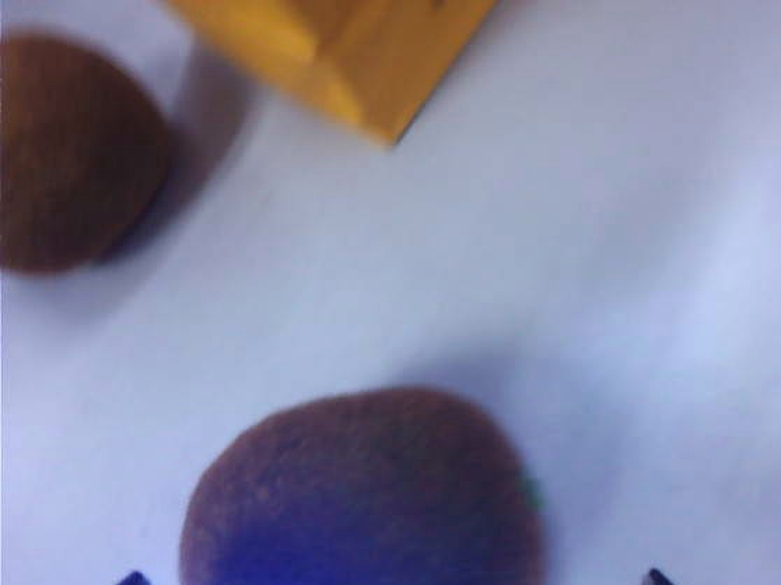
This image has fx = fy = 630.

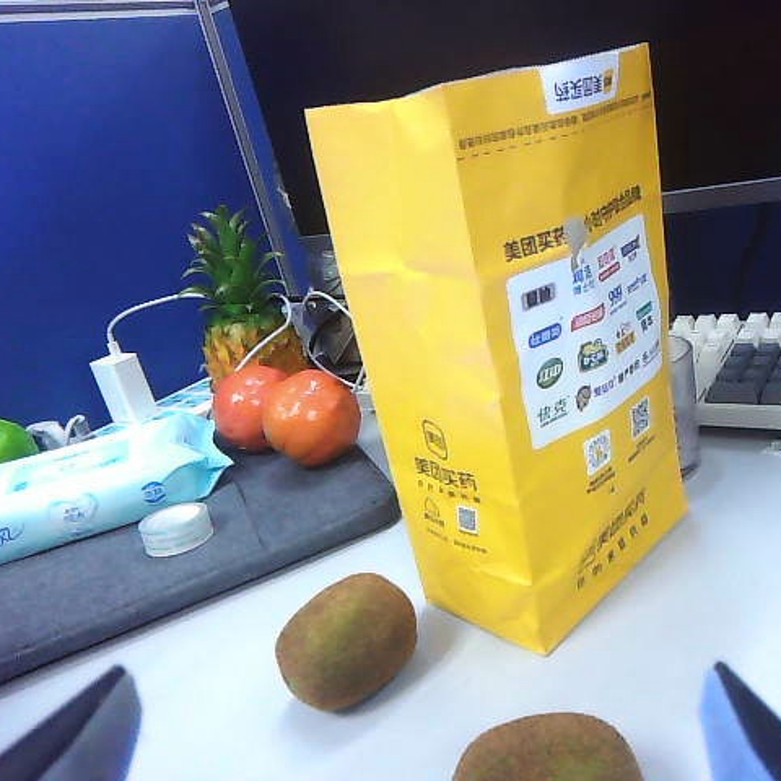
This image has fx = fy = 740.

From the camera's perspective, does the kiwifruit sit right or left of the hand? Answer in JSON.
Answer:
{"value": "right"}
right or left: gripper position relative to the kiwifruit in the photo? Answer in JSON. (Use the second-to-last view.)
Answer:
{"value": "right"}
